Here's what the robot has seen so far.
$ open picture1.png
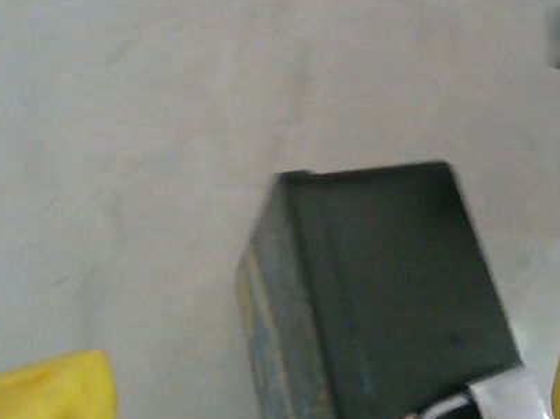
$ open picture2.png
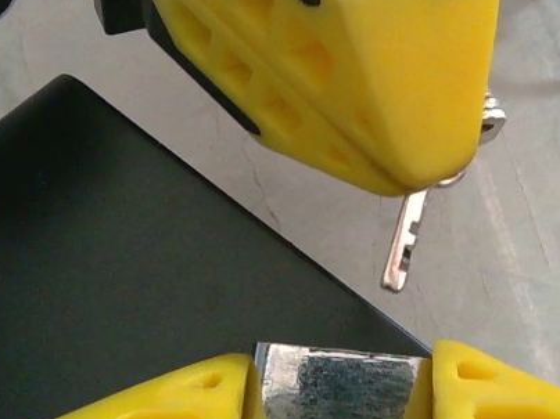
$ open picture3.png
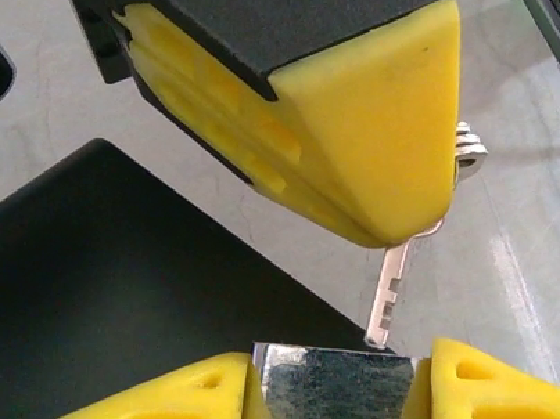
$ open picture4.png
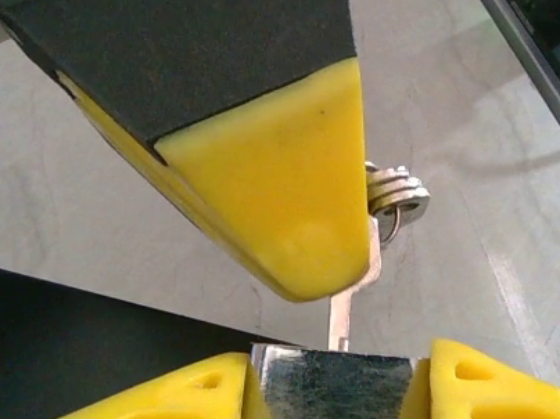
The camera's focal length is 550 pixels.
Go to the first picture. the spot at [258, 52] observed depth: 0.474 metres
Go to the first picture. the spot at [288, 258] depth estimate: 0.238 metres
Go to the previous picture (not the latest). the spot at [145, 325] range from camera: 0.122 metres
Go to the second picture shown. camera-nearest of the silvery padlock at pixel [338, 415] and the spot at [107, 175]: the silvery padlock at pixel [338, 415]
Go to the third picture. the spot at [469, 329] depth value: 0.291 metres
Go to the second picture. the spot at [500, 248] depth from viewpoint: 0.289 metres
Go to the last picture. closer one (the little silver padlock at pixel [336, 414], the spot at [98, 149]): the little silver padlock at pixel [336, 414]
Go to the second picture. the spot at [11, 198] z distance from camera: 0.116 metres
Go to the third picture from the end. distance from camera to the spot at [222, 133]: 0.320 metres
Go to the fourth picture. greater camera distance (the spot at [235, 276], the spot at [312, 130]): the spot at [235, 276]
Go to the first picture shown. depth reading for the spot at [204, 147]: 0.432 metres
